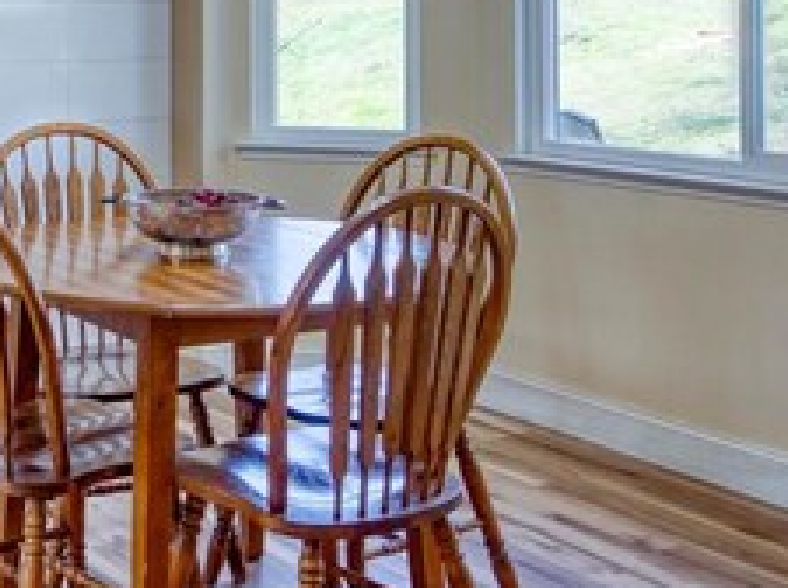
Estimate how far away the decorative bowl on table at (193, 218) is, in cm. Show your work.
Endpoints: (126, 201), (278, 206)
True span ≈ 29.5 cm
Span in pixels = sqrt((278 - 126)^2 + (206 - 201)^2) = 152 px
Focal length ≈ 1550 px
Distance from the camera = focal length * true span / span in pixels = 1550 * 29.5 / 152 = 300.8 cm
